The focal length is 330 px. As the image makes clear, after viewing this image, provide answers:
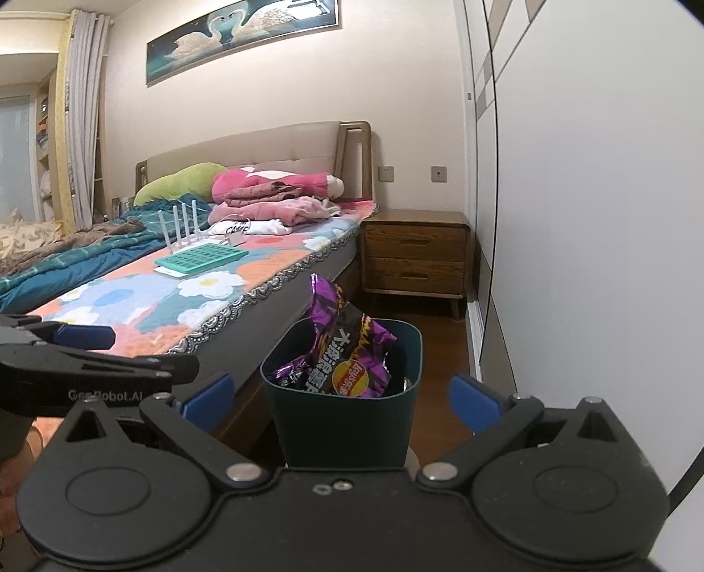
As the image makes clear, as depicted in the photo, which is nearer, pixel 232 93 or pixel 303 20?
pixel 303 20

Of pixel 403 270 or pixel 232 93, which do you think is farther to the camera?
pixel 232 93

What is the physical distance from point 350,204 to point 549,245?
131.1 centimetres

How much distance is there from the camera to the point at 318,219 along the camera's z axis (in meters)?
1.305

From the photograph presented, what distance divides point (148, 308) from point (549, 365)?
699 mm

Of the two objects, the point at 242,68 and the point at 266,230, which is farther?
the point at 242,68

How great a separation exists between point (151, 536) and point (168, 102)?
8.492ft

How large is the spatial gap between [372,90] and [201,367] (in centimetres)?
162.4

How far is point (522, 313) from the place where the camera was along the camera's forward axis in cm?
56.3

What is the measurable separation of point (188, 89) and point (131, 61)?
2.763 feet

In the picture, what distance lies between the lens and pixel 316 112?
65.92 inches

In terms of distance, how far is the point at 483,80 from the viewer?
1.060 m

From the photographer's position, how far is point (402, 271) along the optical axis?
4.833ft

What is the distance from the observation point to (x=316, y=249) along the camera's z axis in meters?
1.016

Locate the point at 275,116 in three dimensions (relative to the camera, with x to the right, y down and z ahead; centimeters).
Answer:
(-43.9, -99.2, 173.0)

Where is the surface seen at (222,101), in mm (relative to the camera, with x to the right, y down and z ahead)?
(-807, -1177, 1765)

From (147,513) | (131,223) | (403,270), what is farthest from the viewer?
(403,270)

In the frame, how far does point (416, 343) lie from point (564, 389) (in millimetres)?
255

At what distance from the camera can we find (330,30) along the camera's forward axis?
4.895ft

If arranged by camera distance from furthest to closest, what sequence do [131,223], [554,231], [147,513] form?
[131,223]
[554,231]
[147,513]

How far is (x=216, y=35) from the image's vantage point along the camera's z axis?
1.627m

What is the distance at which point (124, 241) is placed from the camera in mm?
999

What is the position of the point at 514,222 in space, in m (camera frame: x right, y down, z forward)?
(0.358, -0.142, 0.665)
